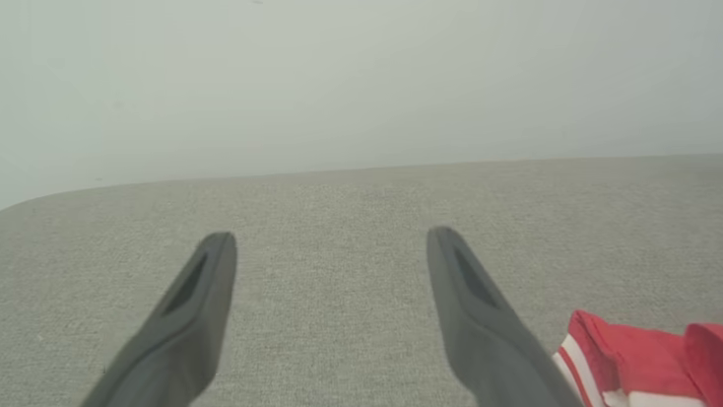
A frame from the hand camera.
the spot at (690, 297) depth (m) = 0.29
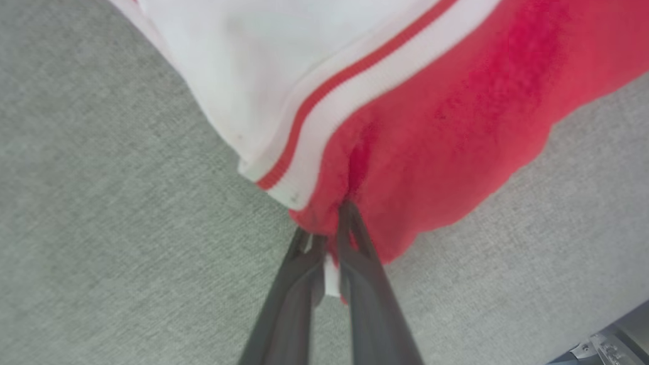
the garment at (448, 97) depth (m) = 0.10
